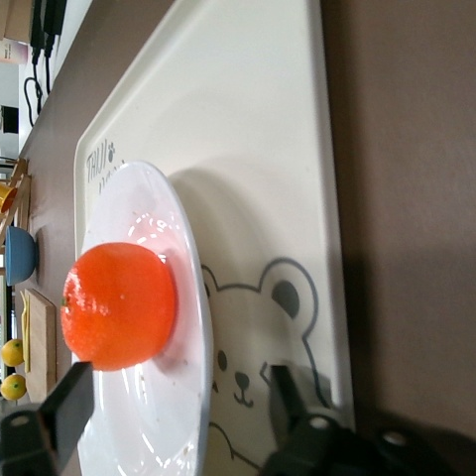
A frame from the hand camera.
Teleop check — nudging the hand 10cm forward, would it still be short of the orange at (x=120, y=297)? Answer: nope
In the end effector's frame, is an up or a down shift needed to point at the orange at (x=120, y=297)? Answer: It's up.
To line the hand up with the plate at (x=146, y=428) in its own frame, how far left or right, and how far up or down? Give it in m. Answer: It's 0.031m left and 0.076m down in the gripper's frame.
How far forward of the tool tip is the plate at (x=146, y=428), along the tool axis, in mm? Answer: The plate at (x=146, y=428) is 81mm ahead.
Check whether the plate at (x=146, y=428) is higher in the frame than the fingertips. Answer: Nope.
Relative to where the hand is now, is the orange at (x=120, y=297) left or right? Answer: Looks like left.
